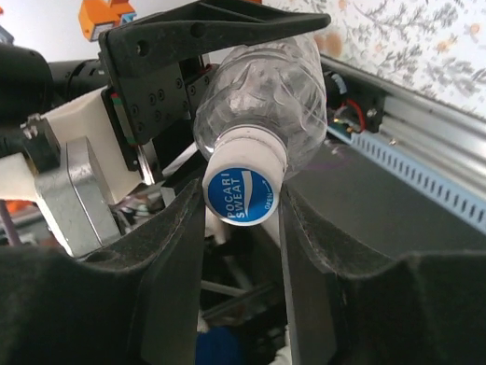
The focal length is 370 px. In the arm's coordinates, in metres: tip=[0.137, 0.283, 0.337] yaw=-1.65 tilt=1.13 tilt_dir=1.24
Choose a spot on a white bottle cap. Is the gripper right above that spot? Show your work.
White bottle cap: pixel (243, 183)
Spot straight below the gripper: (288, 171)
Offset right in the picture ≈ 0.012 m, ignoring height (the point only appears left of the landing spot because of the viewpoint)
Offset up in the picture ≈ 0.014 m, ignoring height (the point only appears below the landing spot because of the viewpoint)
Picture right, in the arm's axes = (cos(yaw), sin(yaw)) = (cos(-1.65), sin(-1.65)) = (-0.079, -0.997)
Picture up, in the arm's axes = (-sin(yaw), cos(yaw)) = (0.997, -0.079)
Move = offset right × picture right + offset up × picture up = 0.012 × (-0.079, -0.997) + 0.014 × (0.997, -0.079) = (0.013, -0.013) m
New position = tip + move = (0.137, 0.283) + (0.013, -0.013) = (0.150, 0.270) m
Length of the move = √(0.013² + (-0.013)²) = 0.018 m
Lined up (within 0.02 m)? 0.018 < 0.02, so yes
